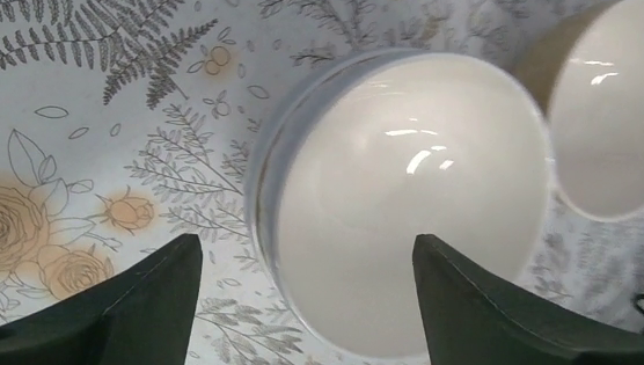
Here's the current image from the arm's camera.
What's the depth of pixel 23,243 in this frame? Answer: Roughly 22.0 cm from the viewpoint.
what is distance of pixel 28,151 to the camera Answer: Depth: 21.1 cm.
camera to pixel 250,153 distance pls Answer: Close to 24.5 cm.
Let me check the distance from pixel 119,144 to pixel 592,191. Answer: 24.5 cm
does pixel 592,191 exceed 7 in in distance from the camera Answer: Yes
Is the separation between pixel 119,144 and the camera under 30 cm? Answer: Yes
